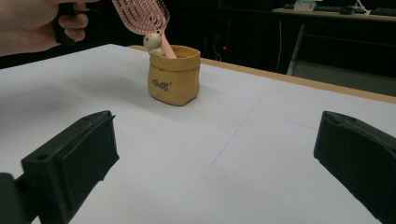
Figure out the depth difference between the brush at (142, 14) and the closer point (247, 199)
Give it in mm. -> ~130 mm.
Looking at this photo, what's the depth of the pot at (173, 74)? Give it in mm. -> ~291 mm.
hey which is further back, point (12, 149) or point (240, 63) -> Point (240, 63).
Estimate how far from the lens point (346, 66) is. Give it in mm. -> ~1424 mm.
